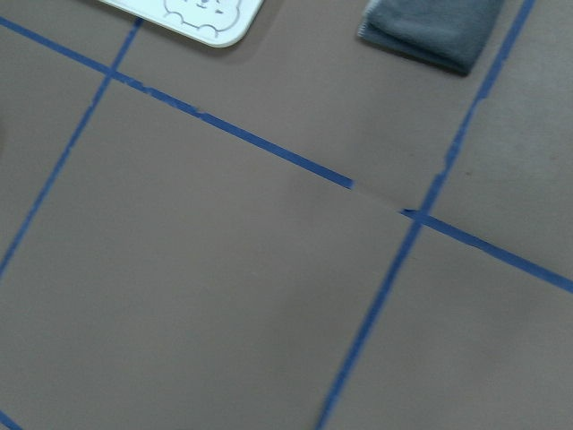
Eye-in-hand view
(1) The point at <502, 349> vs the point at <330, 46>, which is nearer the lens?
Solution: the point at <502, 349>
(2) Distance of the point at <328, 339> relative to the point at <212, 257>, in mm?
Solution: 144 millimetres
(3) please estimate depth for the point at <427, 23>
(in mm)
Solution: 413 millimetres
(4) Compute the norm of the vector from the point at <502, 349> to the point at <330, 46>. (in mm)
Solution: 341 millimetres
(5) From the camera's point of view, is the point at <16, 151> or the point at <328, 339> farther away?
Solution: the point at <16, 151>
(6) Estimate depth: the point at <537, 307>. (in mm)
Solution: 359 millimetres
(7) How far into the scene is the point at <212, 257>, counting from the camera, in mm?
Solution: 432 millimetres
